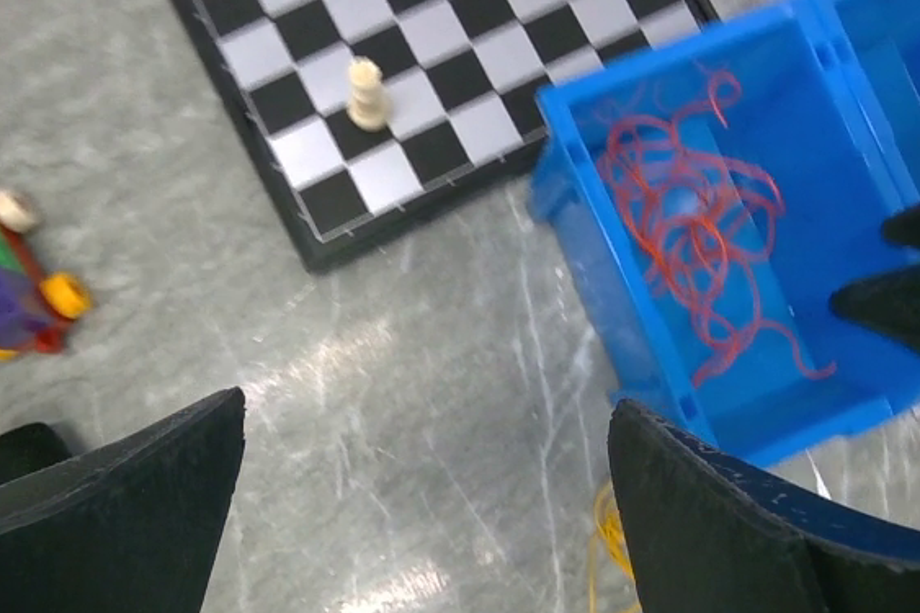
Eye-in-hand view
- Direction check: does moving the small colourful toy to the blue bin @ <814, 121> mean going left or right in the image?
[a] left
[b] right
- [b] right
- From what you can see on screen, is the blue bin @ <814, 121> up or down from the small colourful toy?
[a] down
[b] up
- [b] up
